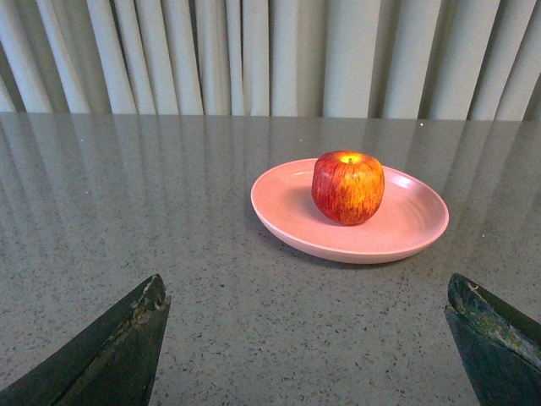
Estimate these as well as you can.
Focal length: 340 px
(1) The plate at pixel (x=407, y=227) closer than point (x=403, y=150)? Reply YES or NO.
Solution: YES
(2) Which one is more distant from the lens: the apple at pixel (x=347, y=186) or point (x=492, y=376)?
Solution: The apple at pixel (x=347, y=186)
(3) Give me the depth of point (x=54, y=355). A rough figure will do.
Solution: About 7 cm
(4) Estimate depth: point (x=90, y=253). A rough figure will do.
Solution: About 29 cm
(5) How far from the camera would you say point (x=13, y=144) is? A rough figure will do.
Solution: About 55 cm
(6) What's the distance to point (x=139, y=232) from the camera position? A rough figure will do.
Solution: About 33 cm
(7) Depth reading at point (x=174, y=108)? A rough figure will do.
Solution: About 72 cm
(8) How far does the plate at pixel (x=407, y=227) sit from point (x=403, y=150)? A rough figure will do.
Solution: About 27 cm
